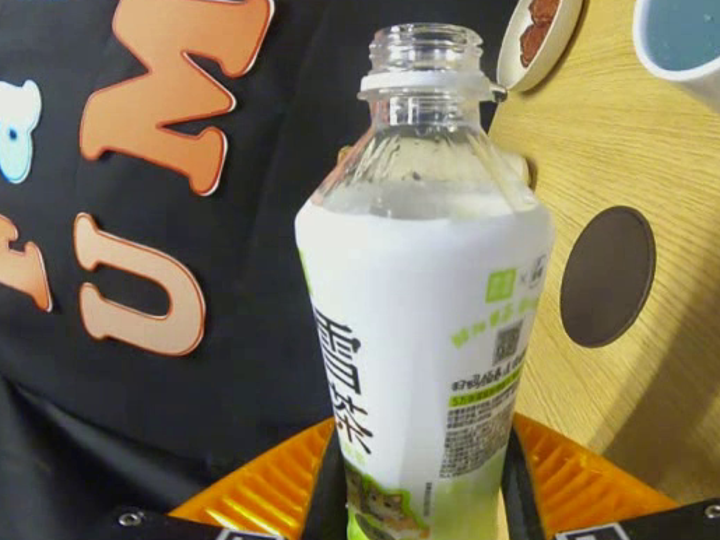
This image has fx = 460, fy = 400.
Would you say the bottle at x=424, y=312 or the dark round coaster at x=607, y=276 is farther from the camera?
Options: the dark round coaster | the bottle
Answer: the dark round coaster
For this image, determine the depth of the spot at x=120, y=445.
Options: 421.1 centimetres | 922.5 centimetres | 192.2 centimetres | 87.7 centimetres
Answer: 87.7 centimetres
Say the depth of the spot at x=301, y=146.
Options: 66.1 centimetres | 96.3 centimetres | 140.4 centimetres
Answer: 66.1 centimetres
Estimate the distance from the camera to the spot at x=438, y=126.
Options: 2.0 centimetres | 0.9 centimetres | 9.0 centimetres | 4.2 centimetres
Answer: 9.0 centimetres
How much distance separates the camera from the spot at x=360, y=10?
Options: 266.4 centimetres | 123.9 centimetres | 572.6 centimetres | 57.6 centimetres
Answer: 57.6 centimetres
Depth of the spot at x=295, y=311 from the viewer?
Options: 36.4 centimetres | 17.1 centimetres | 164.0 centimetres | 77.2 centimetres
Answer: 77.2 centimetres
